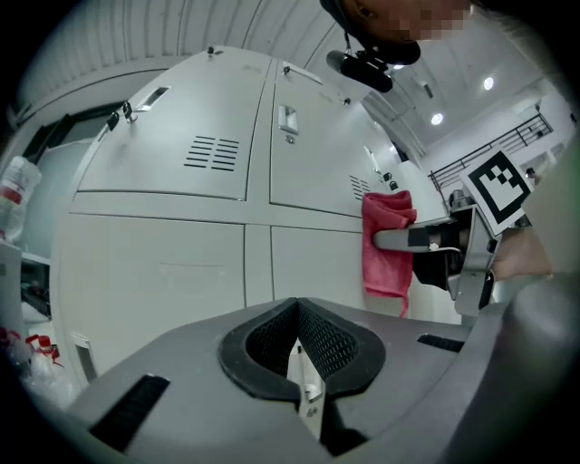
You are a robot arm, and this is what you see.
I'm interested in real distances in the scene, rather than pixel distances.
The distance separating the spot at (397, 237) and the spot at (244, 171) is roughly 21.2cm.
Of the spot at (244, 171) and the spot at (410, 303), the one nearer the lens is the spot at (244, 171).
The estimated depth of the spot at (220, 181) from the camera is 15.3cm.
The segment joining the spot at (220, 181) and the spot at (180, 176) has a length of 5.1cm.
Out of the spot at (180, 176) and the spot at (309, 326), the one further from the camera is the spot at (180, 176).
The spot at (246, 280) is at a depth of 13.7cm.
Relative to the camera, the spot at (397, 237) sits at a depth of 14.0cm.
